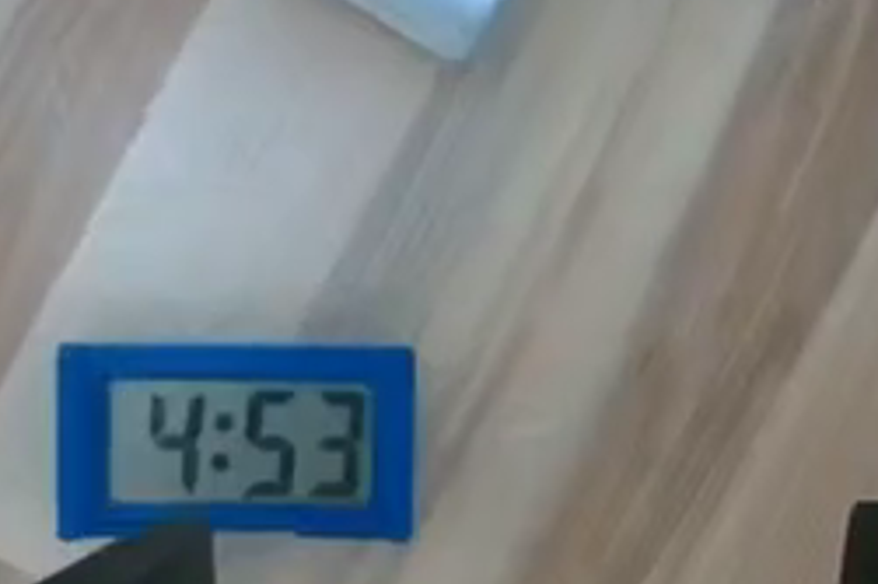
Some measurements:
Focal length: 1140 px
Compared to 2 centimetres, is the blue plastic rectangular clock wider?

yes

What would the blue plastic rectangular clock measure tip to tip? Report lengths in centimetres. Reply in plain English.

I make the blue plastic rectangular clock about 6.4 centimetres.

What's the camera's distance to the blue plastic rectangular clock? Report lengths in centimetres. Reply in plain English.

About 20.5 centimetres.

